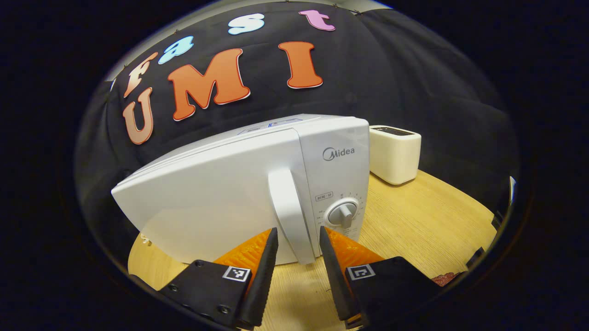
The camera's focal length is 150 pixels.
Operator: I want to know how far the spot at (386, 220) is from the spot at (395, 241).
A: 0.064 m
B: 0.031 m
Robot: A
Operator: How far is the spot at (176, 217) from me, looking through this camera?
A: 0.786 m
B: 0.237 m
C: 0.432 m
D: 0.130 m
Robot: D
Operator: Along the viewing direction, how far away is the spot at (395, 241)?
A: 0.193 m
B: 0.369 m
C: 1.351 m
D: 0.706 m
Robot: A
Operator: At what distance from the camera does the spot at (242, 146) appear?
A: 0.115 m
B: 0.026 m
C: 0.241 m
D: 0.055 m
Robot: A
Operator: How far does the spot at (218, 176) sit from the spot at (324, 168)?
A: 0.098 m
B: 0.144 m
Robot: A
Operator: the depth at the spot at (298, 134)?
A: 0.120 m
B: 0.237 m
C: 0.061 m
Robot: A
